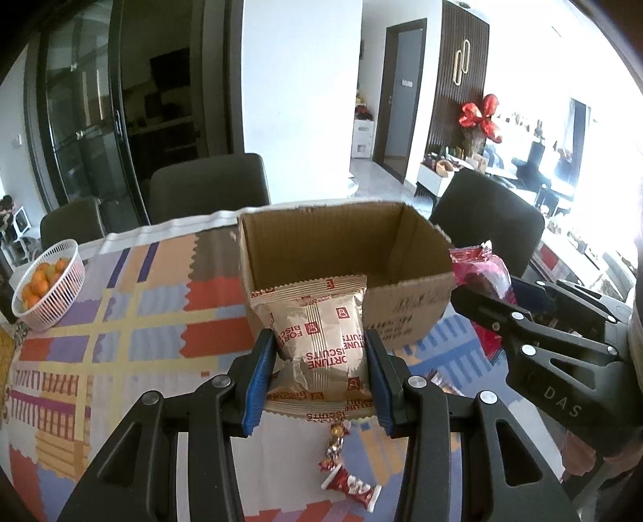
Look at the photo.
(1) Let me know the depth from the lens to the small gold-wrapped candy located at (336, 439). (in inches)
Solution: 8.7 in.
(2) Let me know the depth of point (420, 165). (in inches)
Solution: 85.6 in.
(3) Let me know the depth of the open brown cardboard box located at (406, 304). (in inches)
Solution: 9.2 in.
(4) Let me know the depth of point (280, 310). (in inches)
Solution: 4.9 in.
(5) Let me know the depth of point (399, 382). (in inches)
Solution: 3.2 in.
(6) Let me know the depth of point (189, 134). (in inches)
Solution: 95.6 in.
